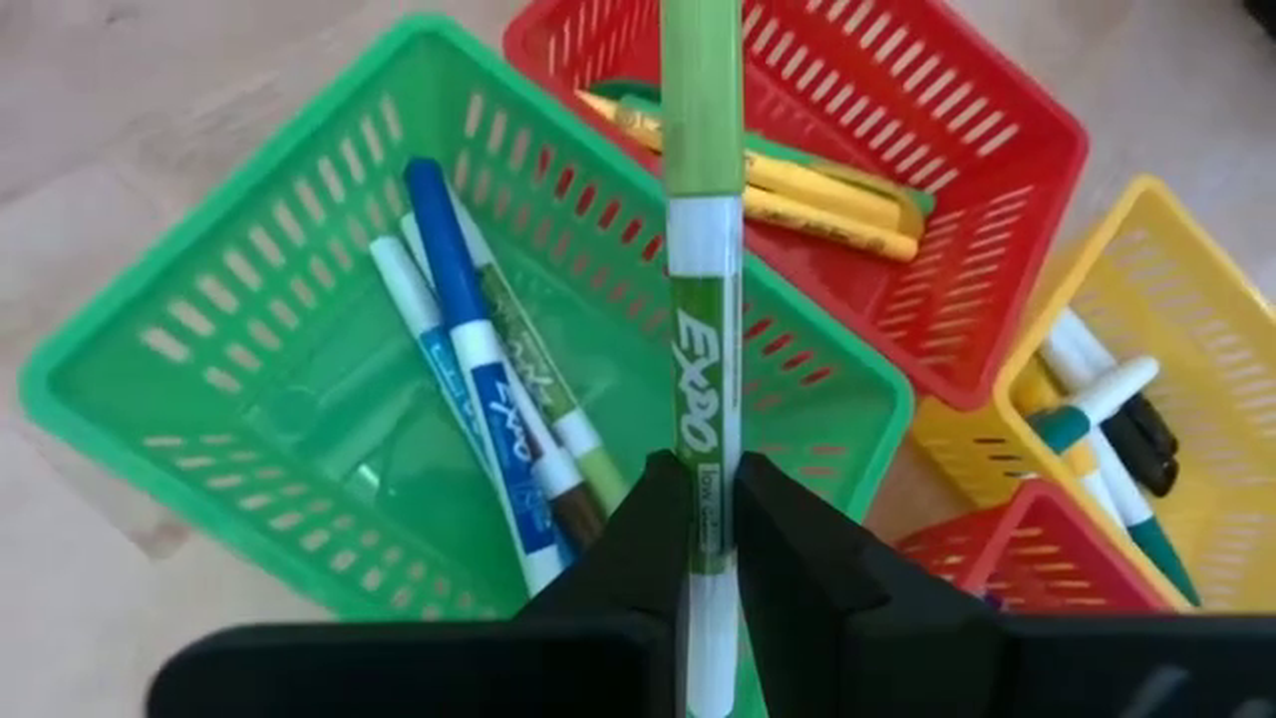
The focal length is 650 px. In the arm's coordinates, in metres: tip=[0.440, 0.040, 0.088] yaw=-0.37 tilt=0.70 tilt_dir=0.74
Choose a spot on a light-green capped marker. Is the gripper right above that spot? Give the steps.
Light-green capped marker: at (700, 300)
Going straight down, the gripper lands at: (596, 499)
Gap right in the picture ≈ -0.011 m (measured in the arm's xy plane; from this camera angle, the point appears right of the landing spot)
Gap up in the picture ≈ 0.021 m
Picture right, in the arm's axes = (cos(yaw), sin(yaw)) = (cos(-0.37), sin(-0.37)) = (0.932, -0.362)
Picture up, in the arm's axes = (-sin(yaw), cos(yaw)) = (0.362, 0.932)
Move = gap right * picture right + gap up * picture up = -0.011 * (0.932, -0.362) + 0.021 * (0.362, 0.932) = (-0.003, 0.024) m
Target = tip + move = (0.440, 0.040) + (-0.003, 0.024) = (0.437, 0.064) m
Distance to move = sqrt((-0.003)^2 + 0.024^2) = 0.024 m
Lined up (within 0.02 m)? 0.024 >= 0.02, so no
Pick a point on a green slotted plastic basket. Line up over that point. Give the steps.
Green slotted plastic basket: at (190, 328)
Going straight down, the gripper lands at: (596, 499)
Gap right in the picture ≈ -0.091 m
Gap up in the picture ≈ 0.030 m
Picture right, in the arm's axes = (cos(yaw), sin(yaw)) = (cos(-0.37), sin(-0.37)) = (0.932, -0.362)
Picture up, in the arm's axes = (-sin(yaw), cos(yaw)) = (0.362, 0.932)
Move = gap right * picture right + gap up * picture up = -0.091 * (0.932, -0.362) + 0.030 * (0.362, 0.932) = (-0.074, 0.061) m
Target = tip + move = (0.440, 0.040) + (-0.074, 0.061) = (0.366, 0.101) m
Distance to move = sqrt((-0.074)^2 + 0.061^2) = 0.096 m
Lined up before the move (within 0.02 m)? 0.096 >= 0.02, so no
